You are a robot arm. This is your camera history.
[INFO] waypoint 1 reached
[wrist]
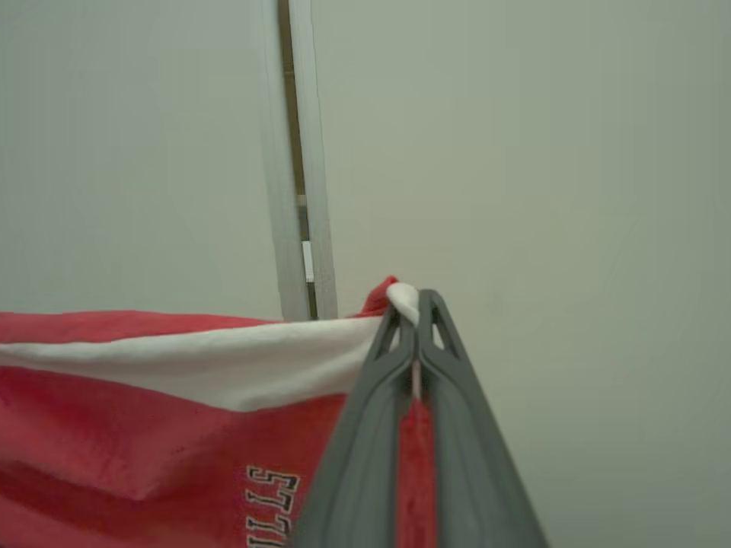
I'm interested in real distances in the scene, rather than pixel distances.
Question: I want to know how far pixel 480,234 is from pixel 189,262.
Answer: approximately 43.1 cm

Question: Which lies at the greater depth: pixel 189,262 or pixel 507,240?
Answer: pixel 189,262

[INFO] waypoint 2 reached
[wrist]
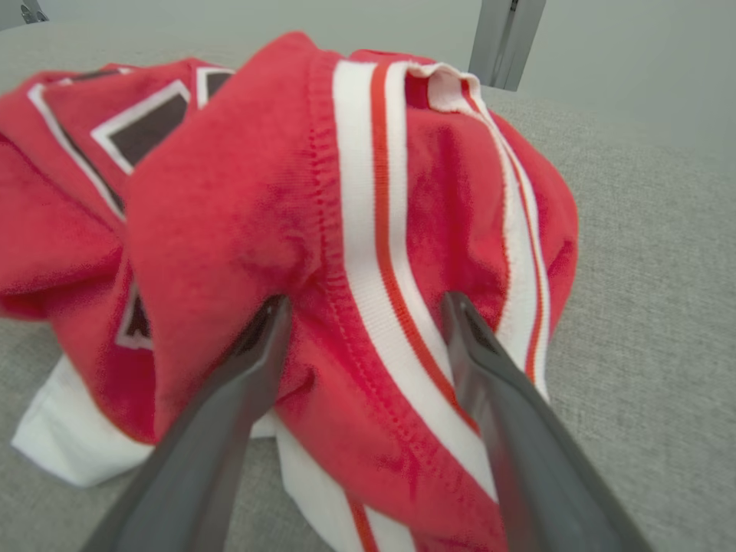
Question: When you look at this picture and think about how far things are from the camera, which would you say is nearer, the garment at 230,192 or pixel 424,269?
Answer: the garment at 230,192

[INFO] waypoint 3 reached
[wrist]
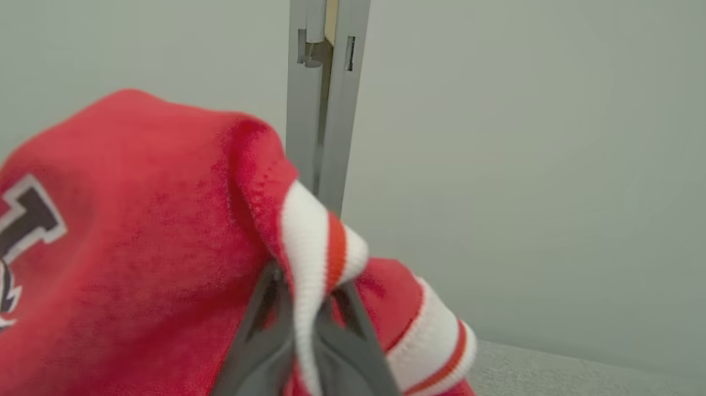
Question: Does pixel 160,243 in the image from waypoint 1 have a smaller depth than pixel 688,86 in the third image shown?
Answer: no

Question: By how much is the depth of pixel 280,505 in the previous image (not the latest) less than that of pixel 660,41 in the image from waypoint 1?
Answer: 33.0 cm

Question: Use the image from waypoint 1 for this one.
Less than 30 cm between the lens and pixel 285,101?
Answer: no

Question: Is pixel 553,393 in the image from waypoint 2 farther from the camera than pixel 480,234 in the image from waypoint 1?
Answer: no

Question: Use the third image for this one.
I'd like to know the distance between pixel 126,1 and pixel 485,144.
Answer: approximately 42.9 cm

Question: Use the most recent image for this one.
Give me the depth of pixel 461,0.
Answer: approximately 48.6 cm

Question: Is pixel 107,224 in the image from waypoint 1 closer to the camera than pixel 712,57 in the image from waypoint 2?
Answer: no

